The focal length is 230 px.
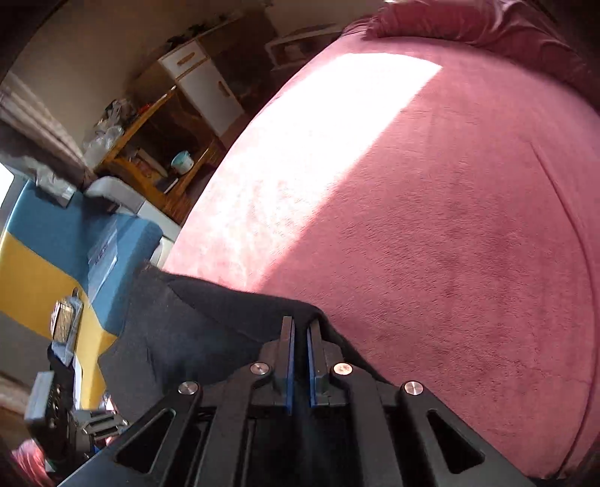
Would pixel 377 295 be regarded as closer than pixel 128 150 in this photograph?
Yes

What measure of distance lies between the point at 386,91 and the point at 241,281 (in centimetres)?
37.5

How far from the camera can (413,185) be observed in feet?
0.675

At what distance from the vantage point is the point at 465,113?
21.8 centimetres

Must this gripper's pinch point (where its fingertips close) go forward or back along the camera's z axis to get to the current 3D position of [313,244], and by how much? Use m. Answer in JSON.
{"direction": "forward", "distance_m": 0.094}

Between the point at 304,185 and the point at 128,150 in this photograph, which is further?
the point at 128,150

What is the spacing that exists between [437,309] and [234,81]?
1.814m

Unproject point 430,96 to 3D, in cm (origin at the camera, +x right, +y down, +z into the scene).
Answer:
(21.2, -26.0, 25.5)

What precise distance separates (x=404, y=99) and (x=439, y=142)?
122 mm

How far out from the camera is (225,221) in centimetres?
29.5

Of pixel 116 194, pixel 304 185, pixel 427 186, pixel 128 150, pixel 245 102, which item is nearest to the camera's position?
pixel 427 186

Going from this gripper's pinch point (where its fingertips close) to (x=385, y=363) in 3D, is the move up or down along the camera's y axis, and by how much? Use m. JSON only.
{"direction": "down", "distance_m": 0.040}

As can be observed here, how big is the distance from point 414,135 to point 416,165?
0.059 meters

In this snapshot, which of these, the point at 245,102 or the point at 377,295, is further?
the point at 245,102

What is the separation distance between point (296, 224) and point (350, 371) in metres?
0.183

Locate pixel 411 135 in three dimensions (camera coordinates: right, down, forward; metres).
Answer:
(0.143, -0.156, 0.235)

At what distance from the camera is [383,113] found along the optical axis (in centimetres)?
27.0

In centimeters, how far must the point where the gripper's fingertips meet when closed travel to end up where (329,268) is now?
8.4

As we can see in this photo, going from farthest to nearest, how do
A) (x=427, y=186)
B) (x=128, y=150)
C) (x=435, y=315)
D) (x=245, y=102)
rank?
(x=245, y=102), (x=128, y=150), (x=427, y=186), (x=435, y=315)

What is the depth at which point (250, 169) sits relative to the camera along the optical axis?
324 mm

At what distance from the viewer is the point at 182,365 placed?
184 millimetres

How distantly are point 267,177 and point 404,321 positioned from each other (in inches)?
9.60

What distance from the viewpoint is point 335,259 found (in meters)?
0.205

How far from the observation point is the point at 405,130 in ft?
0.791

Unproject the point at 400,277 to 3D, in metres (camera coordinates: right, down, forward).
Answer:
(0.083, 0.015, 0.175)

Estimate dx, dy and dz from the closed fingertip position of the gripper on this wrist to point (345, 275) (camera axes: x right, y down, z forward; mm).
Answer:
(40, -22, 65)

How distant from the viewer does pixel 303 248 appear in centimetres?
22.6
